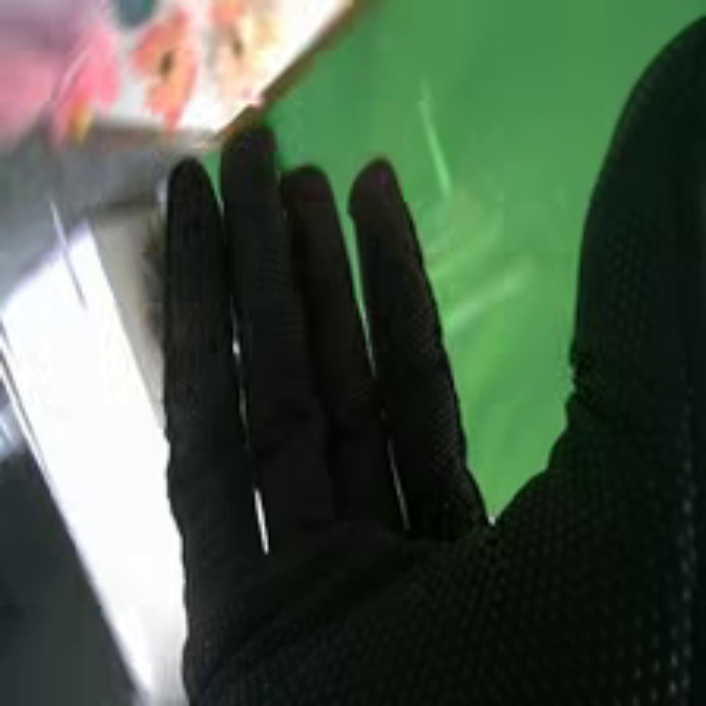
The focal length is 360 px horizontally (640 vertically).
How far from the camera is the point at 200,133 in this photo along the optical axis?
40.1 centimetres

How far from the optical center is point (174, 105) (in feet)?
0.814

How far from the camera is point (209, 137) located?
1.397 feet

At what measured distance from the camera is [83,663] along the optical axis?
2.147 ft

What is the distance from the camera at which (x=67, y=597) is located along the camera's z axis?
0.659m

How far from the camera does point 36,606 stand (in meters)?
0.618
